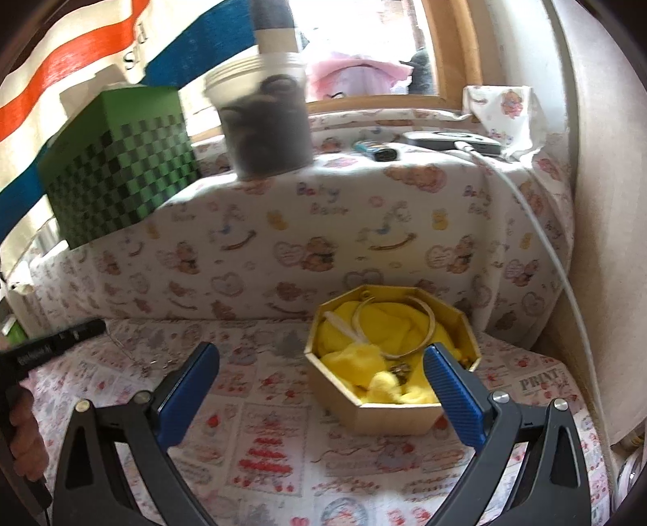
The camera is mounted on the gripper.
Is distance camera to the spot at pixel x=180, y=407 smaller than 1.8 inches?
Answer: no
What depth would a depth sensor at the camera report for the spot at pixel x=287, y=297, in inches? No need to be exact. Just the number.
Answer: 10
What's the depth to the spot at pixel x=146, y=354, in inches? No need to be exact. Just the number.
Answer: 9
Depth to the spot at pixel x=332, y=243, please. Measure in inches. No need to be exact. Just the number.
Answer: 8
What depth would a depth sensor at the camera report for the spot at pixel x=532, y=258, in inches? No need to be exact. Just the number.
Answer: 8
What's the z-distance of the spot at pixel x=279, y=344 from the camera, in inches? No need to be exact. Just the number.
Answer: 9
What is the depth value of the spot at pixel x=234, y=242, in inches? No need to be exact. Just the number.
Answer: 9
